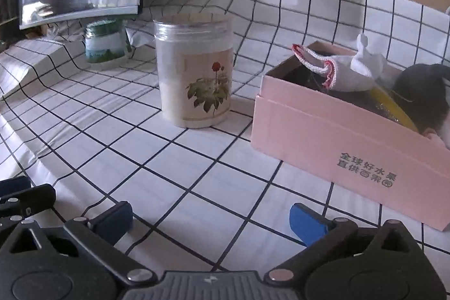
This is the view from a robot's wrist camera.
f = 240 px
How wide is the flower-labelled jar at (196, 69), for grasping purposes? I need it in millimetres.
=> I'd estimate 69 mm.
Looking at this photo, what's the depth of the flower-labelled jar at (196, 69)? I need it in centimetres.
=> I'd say 20 cm.
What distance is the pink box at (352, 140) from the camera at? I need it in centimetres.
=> The camera is 15 cm from the pink box at (352, 140).
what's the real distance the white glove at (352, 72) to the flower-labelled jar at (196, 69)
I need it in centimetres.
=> Estimated: 13 cm.
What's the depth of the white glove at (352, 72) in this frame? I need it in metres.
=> Its depth is about 0.14 m.
